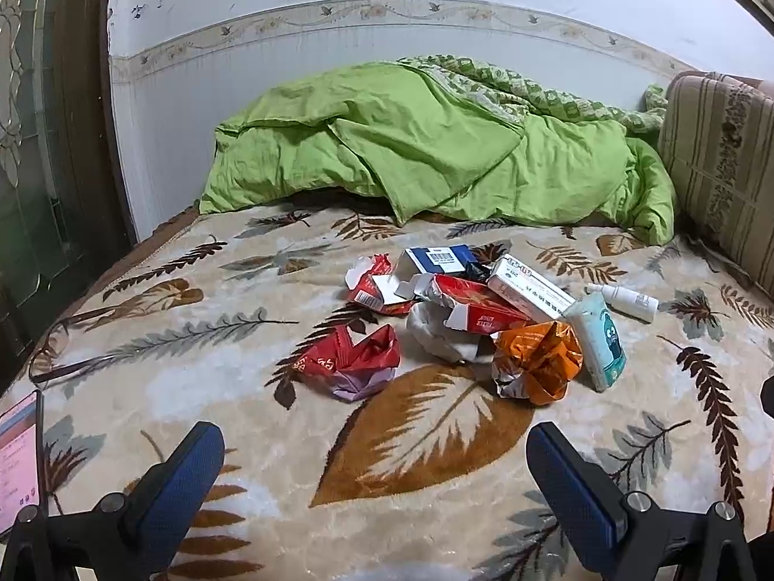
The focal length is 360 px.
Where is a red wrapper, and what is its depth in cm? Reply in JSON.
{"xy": [349, 370], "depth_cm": 24.7}
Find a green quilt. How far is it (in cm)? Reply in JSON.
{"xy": [453, 136], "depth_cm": 60.8}
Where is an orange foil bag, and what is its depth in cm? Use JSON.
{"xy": [537, 359], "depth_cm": 23.1}
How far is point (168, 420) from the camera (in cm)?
23.6
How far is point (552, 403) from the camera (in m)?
0.251
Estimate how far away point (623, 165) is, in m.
0.605
